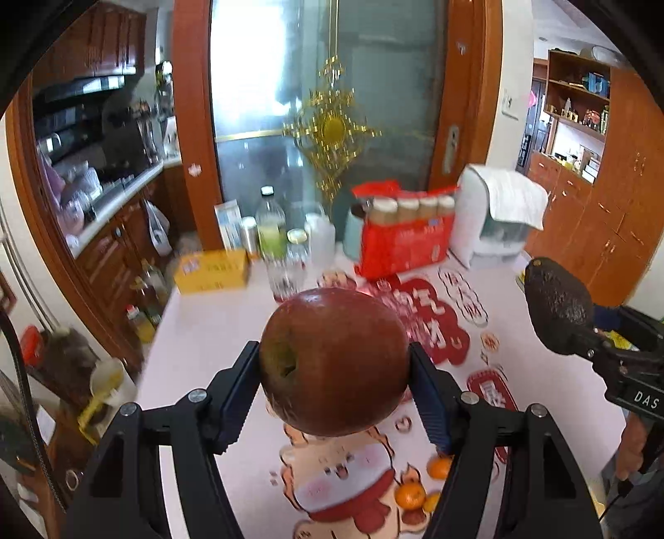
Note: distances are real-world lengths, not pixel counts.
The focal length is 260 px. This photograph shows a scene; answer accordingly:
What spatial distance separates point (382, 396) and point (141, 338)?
1.639 m

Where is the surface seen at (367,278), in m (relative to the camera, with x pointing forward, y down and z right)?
(0.635, -0.006, 0.092)

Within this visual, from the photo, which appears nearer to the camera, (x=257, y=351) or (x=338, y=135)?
(x=257, y=351)

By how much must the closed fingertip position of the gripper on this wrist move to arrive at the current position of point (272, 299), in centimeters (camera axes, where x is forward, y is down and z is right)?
(44.3, 0.7, -13.2)

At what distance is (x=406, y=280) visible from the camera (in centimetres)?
64.0

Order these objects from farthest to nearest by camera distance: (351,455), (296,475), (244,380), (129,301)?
(129,301) → (351,455) → (296,475) → (244,380)

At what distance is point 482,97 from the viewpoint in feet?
1.587

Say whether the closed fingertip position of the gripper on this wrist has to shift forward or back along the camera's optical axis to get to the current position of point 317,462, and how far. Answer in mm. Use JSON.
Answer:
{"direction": "forward", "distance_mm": 187}

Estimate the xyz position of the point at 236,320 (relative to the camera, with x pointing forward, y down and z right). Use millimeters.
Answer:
(522, 85, -203)

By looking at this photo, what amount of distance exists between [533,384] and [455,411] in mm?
553

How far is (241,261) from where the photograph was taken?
0.597m

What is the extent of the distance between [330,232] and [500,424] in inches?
23.16

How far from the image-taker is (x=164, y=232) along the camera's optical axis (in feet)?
4.946

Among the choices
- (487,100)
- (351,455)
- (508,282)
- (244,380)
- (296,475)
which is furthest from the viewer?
(508,282)

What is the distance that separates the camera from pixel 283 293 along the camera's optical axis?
581 mm

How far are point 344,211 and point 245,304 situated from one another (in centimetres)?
38.6

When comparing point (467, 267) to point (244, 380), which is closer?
point (244, 380)

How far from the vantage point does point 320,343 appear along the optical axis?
8.6 cm

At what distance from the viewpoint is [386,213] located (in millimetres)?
530

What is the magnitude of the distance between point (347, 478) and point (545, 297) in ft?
1.153

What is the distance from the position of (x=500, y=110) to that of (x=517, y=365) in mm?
715

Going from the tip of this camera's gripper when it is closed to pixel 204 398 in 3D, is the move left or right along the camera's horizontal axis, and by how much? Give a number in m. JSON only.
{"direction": "left", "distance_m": 0.041}

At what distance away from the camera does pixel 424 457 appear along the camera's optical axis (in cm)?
31.7

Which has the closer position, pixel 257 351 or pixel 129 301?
pixel 257 351

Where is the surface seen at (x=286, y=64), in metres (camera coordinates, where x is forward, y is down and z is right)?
(0.437, -0.516, -0.105)

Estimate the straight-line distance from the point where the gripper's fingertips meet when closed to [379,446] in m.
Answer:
0.318

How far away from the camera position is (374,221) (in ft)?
1.777
